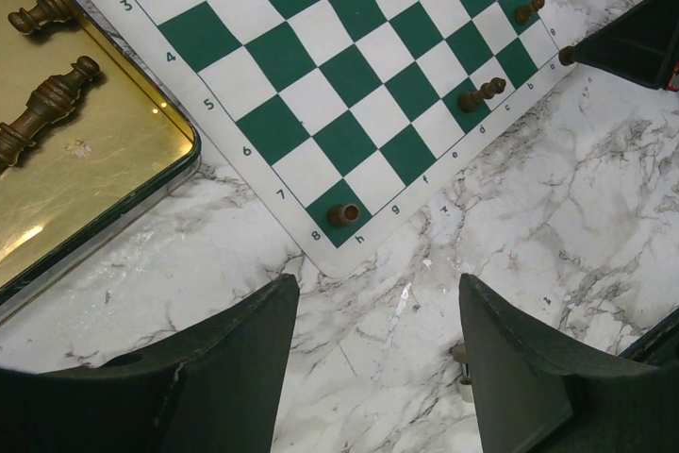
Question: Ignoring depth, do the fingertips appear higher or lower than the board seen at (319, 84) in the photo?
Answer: lower

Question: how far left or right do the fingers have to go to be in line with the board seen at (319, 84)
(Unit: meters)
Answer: left by 0.048 meters

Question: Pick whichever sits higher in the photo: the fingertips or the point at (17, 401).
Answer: the fingertips

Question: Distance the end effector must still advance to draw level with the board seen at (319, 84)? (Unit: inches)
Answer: 7.6 inches

